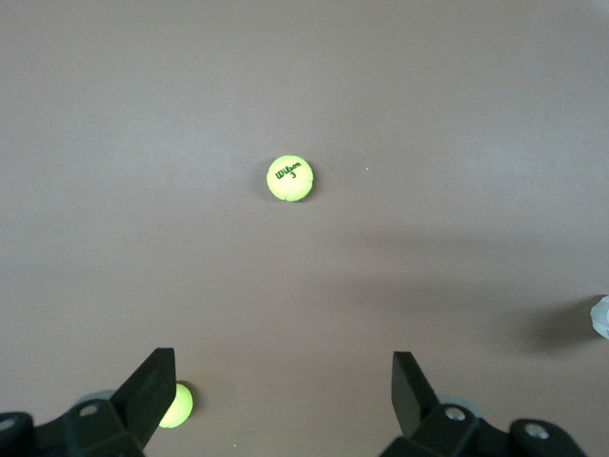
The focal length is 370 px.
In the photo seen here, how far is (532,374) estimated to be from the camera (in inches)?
24.61

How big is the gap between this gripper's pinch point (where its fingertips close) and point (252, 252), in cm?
45.4

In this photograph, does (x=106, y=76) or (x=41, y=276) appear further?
(x=41, y=276)

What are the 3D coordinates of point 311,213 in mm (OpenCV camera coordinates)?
(7, -31, 601)

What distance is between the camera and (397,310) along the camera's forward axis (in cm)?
61.6

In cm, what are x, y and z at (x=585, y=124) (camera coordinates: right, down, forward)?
(44.0, -17.1, 57.8)

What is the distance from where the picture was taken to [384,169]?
0.591m

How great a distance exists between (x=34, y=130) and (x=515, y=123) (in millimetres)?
772

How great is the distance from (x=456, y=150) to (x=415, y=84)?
123 mm

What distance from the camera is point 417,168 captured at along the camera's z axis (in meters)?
0.590

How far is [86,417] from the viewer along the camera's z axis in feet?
0.335

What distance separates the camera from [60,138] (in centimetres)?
59.4

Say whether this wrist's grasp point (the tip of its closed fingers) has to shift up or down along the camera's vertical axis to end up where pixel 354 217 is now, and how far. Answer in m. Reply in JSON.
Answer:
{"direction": "up", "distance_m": 0.087}

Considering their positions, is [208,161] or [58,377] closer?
[208,161]

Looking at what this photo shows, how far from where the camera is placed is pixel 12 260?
0.618m

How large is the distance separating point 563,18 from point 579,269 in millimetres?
396

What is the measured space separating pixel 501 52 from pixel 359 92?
22.9cm

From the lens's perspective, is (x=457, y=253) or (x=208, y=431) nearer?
(x=457, y=253)

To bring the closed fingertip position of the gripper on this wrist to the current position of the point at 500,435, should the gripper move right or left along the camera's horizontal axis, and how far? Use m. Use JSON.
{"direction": "right", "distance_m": 0.064}

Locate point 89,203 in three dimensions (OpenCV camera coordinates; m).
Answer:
(-0.360, -0.048, 0.605)

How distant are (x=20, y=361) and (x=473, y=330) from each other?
2.567 ft

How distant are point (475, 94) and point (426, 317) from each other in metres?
0.367

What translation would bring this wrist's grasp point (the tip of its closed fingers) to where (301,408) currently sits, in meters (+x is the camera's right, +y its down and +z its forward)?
(-0.001, 0.244, 0.474)

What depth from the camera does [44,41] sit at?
577mm

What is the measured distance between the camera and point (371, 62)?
22.55 inches
